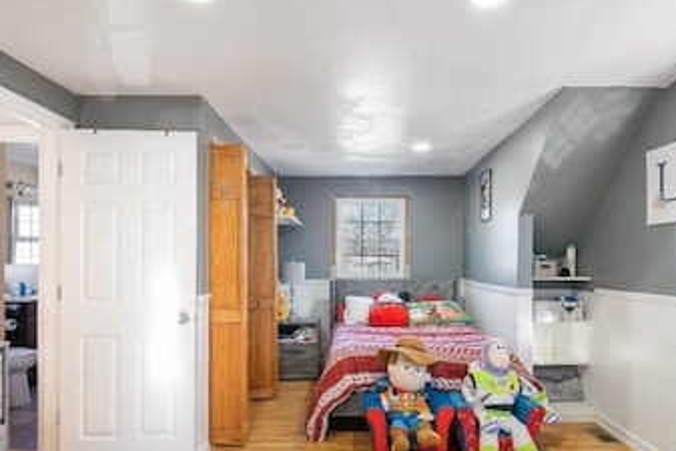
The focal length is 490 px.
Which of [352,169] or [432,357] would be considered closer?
[432,357]

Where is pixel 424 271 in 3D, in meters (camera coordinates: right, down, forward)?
(1.05, 0.58, 5.70)

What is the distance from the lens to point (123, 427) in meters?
2.83

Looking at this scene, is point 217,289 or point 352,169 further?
point 352,169

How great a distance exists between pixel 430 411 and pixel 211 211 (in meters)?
1.97

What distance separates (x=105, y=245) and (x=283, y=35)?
1599mm

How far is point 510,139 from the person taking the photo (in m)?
4.00

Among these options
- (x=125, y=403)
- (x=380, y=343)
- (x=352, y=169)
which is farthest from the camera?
(x=352, y=169)

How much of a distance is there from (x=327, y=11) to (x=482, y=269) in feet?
11.1

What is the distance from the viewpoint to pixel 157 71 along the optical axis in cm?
276

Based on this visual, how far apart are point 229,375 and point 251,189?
1.88 m

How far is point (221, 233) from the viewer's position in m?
3.32

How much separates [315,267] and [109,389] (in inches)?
124

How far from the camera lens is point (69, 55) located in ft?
8.46

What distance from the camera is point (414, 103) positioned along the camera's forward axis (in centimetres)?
319

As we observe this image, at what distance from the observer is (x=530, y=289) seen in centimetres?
375

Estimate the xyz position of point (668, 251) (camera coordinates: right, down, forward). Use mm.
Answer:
(1993, 166, 2787)

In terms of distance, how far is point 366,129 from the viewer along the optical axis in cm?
380

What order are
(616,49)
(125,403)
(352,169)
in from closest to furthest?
(616,49)
(125,403)
(352,169)

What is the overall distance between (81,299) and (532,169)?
3.08 meters

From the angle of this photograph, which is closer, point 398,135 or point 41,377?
point 41,377

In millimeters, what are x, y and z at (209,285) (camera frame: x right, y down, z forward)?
(-842, 423, 3290)

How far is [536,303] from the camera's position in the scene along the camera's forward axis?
390 centimetres
